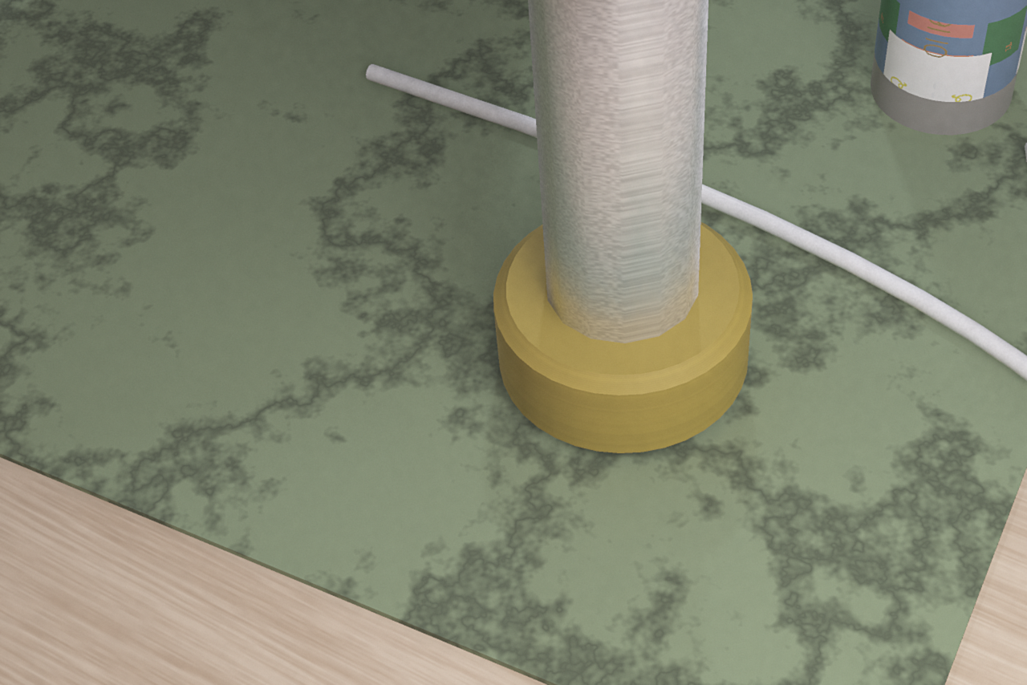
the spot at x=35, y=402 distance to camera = 53 cm
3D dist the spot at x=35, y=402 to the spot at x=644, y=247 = 20 cm
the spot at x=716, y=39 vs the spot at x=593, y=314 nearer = the spot at x=593, y=314
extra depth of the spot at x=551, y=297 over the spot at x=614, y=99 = 8 cm
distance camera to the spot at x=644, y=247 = 45 cm
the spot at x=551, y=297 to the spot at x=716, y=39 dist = 17 cm
